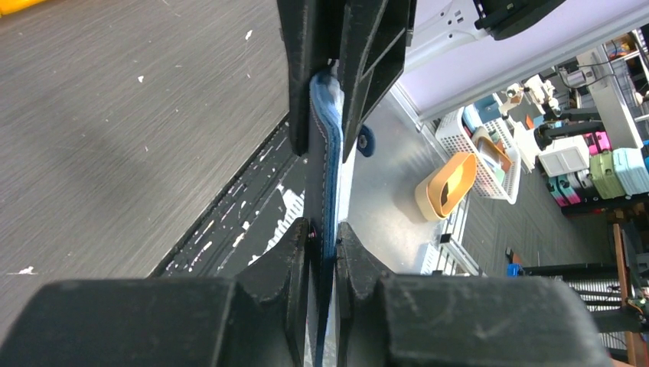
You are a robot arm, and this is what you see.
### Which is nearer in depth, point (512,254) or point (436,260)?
Point (436,260)

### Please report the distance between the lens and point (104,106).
43.1cm

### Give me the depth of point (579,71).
90.4cm

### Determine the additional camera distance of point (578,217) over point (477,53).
419.0cm

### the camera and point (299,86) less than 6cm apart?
Nope

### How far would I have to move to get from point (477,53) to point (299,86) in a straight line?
77.7cm

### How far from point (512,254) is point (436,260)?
277.3cm

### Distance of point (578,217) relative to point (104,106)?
616.5cm

